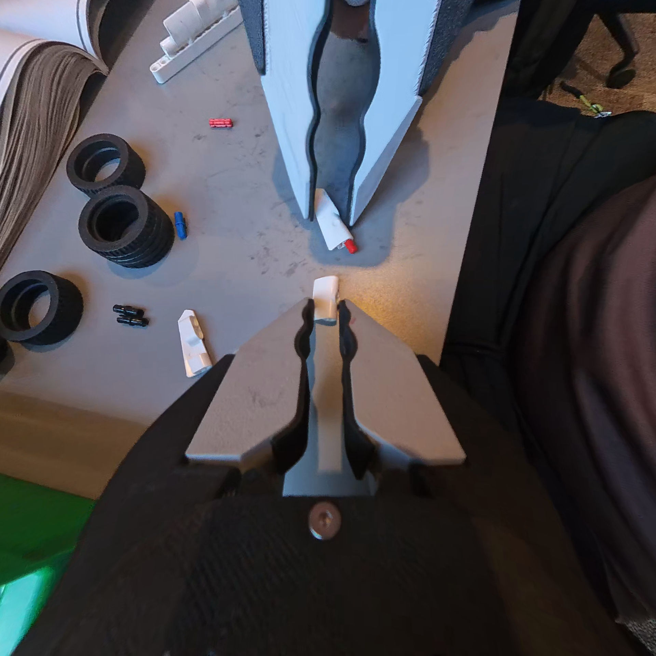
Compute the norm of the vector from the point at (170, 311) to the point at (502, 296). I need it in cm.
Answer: 26.4 cm.
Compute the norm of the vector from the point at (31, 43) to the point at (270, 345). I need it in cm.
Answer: 25.0 cm.
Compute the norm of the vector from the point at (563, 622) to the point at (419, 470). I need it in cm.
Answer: 2.8 cm.
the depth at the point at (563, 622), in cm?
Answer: 3.9 cm.
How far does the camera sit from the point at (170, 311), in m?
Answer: 0.163 m.
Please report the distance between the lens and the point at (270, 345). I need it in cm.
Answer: 10.0 cm.
